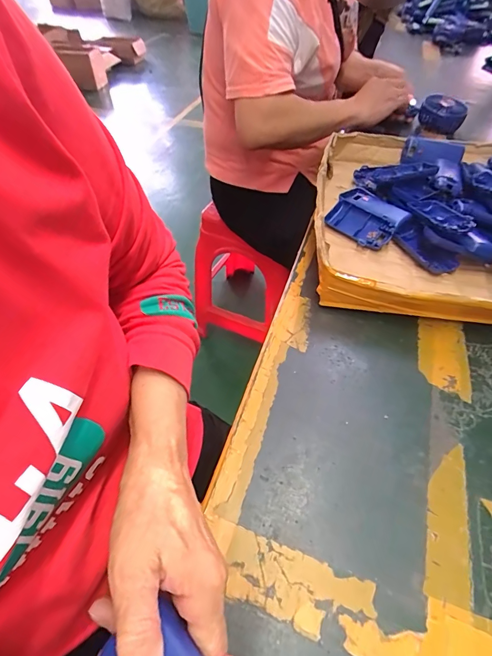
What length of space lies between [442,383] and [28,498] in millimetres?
359

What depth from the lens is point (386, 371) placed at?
0.382 metres

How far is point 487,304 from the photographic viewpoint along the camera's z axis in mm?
366

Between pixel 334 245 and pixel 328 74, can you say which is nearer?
pixel 334 245

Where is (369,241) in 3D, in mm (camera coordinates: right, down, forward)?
(164, -115, 493)

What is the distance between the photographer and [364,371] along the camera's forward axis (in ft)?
1.256

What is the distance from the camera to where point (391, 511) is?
0.298 m

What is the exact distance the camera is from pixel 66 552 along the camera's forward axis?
0.264 m

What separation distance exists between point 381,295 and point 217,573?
0.984ft

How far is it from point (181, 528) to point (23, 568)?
0.388 ft

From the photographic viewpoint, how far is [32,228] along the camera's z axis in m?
0.172

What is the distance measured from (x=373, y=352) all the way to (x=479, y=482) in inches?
5.86

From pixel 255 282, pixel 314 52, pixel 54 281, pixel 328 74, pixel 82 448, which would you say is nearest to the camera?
pixel 54 281

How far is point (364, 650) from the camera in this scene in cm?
24.3

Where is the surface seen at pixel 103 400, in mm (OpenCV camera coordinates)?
(-93, 47, 243)

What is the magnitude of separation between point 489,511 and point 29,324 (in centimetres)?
35.4

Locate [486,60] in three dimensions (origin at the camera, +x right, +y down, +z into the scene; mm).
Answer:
(614, -683, 948)

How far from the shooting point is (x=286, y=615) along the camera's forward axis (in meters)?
0.254

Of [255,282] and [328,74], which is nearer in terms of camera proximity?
[328,74]

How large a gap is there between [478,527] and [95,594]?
300mm

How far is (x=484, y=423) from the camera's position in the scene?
34.4 cm

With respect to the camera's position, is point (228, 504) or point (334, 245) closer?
point (228, 504)

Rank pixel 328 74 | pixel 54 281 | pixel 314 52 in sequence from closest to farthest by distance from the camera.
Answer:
pixel 54 281 < pixel 314 52 < pixel 328 74
